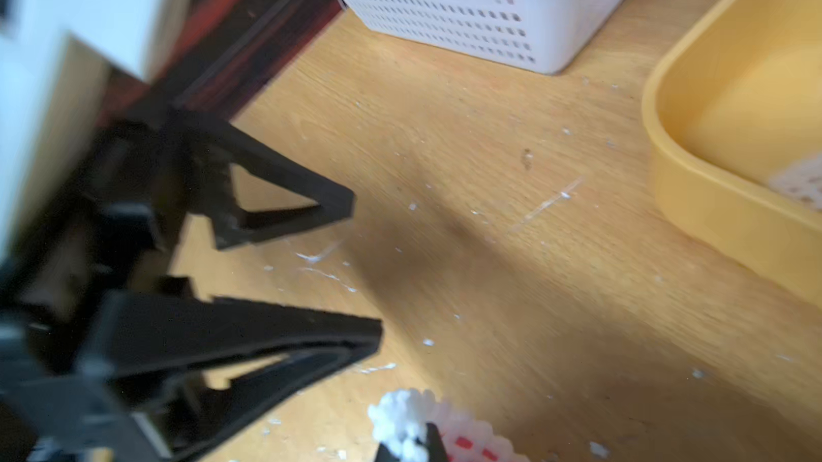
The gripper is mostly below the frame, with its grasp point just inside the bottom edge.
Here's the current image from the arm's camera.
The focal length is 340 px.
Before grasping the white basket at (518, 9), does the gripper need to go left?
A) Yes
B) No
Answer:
B) No
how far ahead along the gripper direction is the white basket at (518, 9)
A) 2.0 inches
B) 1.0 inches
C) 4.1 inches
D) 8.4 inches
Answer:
D) 8.4 inches
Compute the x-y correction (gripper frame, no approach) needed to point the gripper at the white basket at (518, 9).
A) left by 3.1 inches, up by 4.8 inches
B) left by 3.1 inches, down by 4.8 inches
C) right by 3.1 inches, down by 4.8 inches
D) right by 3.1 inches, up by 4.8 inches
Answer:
D) right by 3.1 inches, up by 4.8 inches
